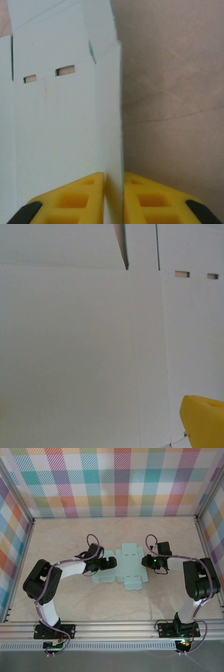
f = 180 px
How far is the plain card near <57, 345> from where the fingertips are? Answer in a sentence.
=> That's about 0.039 meters.
